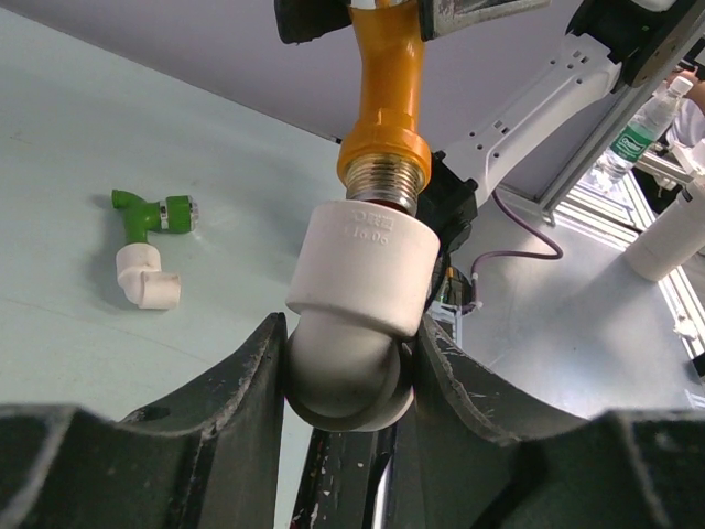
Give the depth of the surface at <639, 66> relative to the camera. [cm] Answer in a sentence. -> The surface at <639, 66> has a depth from the camera of 45.4 centimeters.
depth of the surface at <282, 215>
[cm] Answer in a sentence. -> Seen from the camera, the surface at <282, 215> lies at a depth of 58.2 centimeters.
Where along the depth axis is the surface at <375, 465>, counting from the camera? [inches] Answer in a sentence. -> The surface at <375, 465> appears at a camera distance of 15.9 inches.
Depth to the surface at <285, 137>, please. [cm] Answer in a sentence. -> The surface at <285, 137> sits 69.9 centimeters from the camera.
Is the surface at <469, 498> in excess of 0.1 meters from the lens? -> No
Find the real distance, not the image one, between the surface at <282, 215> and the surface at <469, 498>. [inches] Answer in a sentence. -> The straight-line distance between the surface at <282, 215> and the surface at <469, 498> is 21.0 inches.
